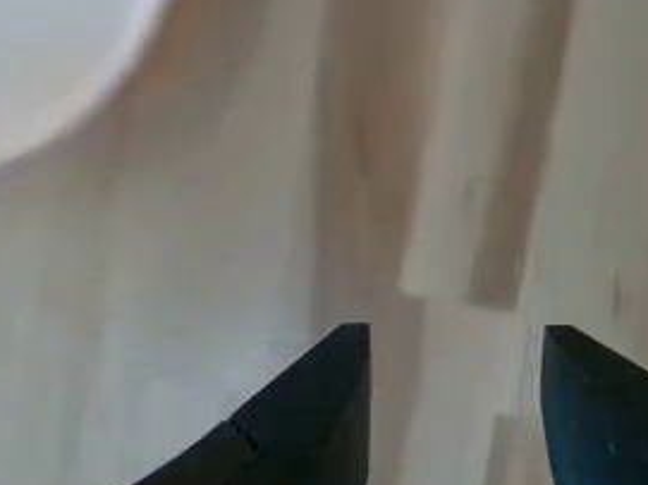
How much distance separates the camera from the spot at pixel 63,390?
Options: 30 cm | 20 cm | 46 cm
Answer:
30 cm
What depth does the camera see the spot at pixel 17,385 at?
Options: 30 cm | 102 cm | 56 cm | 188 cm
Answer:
30 cm
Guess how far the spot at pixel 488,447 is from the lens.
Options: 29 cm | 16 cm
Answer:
29 cm
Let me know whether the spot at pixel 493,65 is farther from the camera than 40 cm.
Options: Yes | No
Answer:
No
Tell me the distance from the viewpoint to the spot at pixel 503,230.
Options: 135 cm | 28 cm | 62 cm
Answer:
28 cm
